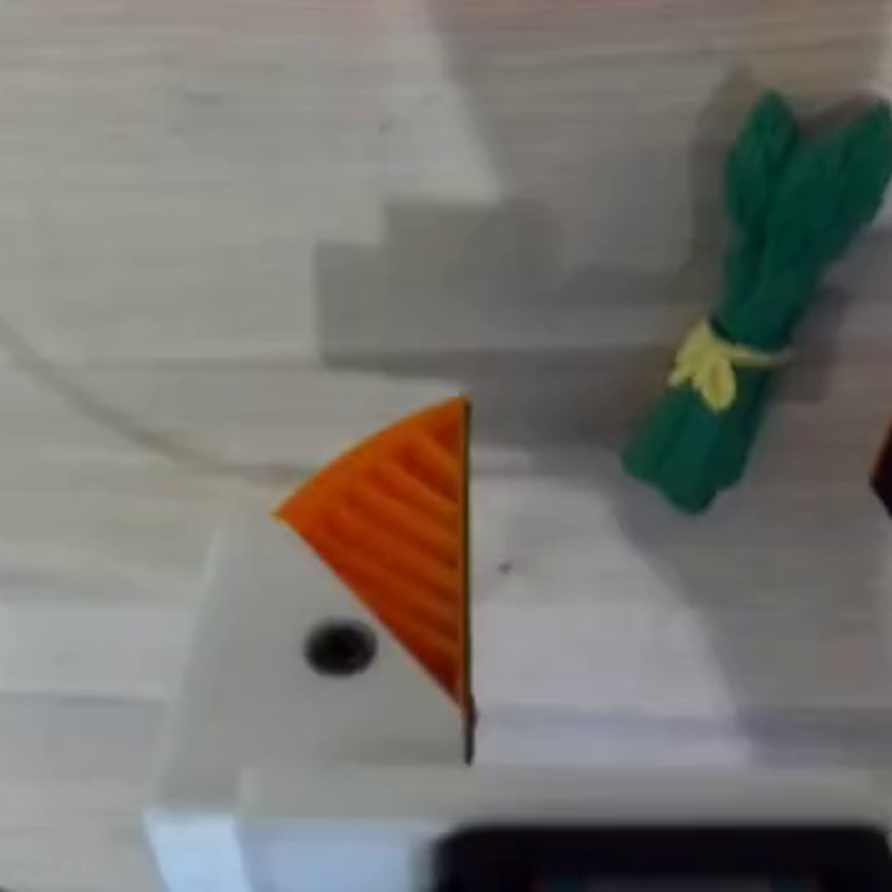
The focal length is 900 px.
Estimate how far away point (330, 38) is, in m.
0.20
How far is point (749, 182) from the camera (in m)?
0.20
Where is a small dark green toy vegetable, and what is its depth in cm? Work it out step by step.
Pixel: (756, 298)
Endpoints: (652, 484), (834, 120)
Apparent size = √((834 - 652)² + (484 - 120)²) = 407 px
Actual size ≈ 9.4 cm
Depth = focal length × actual size / apparent size = 900 × 9.4 / 407 = 20.8 cm
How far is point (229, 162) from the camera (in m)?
0.22
